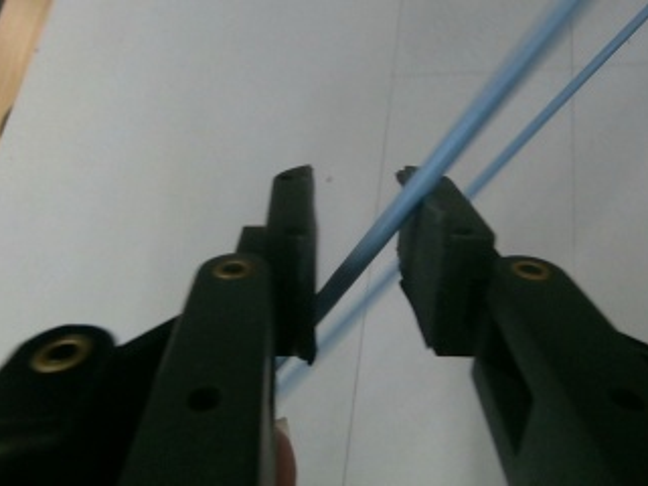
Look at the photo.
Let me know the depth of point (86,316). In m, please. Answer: 0.261 meters
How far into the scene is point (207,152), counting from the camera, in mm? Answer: 272 millimeters
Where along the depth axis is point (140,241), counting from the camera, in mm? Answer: 266 millimeters
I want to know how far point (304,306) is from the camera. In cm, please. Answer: 8.9 centimeters
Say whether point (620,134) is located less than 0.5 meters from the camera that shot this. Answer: yes
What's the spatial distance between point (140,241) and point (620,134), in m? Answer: 0.262 meters
